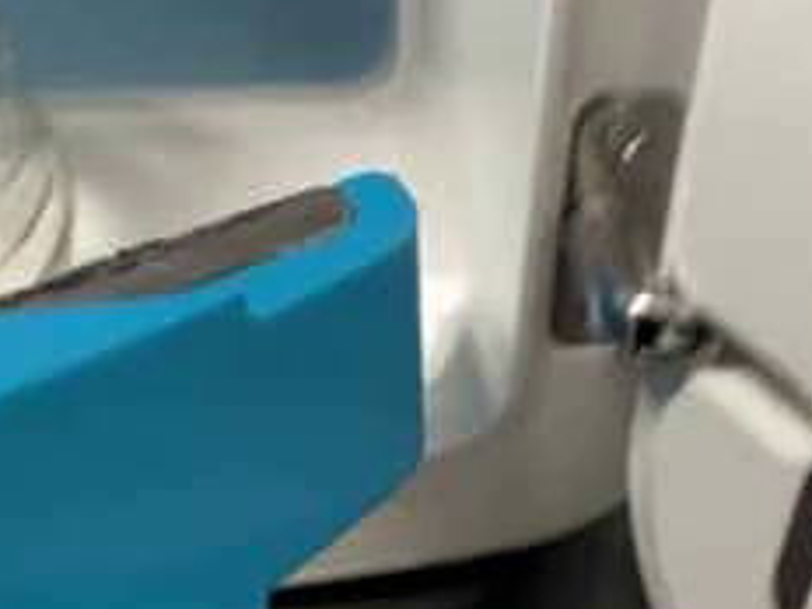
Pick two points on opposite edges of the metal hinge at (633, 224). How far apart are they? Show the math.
Actual size: about 2.8 cm
Edges: (633, 92), (633, 358)
Size in the image = 358 - 92 = 266 px
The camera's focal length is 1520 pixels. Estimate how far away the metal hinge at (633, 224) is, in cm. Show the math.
Distance = focal length * actual size / size in the image = 1520 * 2.8 / 266 = 16.0 cm
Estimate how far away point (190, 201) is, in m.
0.227
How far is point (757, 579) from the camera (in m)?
0.169
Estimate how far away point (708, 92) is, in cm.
14.7
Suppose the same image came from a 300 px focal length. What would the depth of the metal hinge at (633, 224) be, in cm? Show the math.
Distance = focal length * actual size / size in the image = 300 * 2.8 / 266 = 3.2 cm
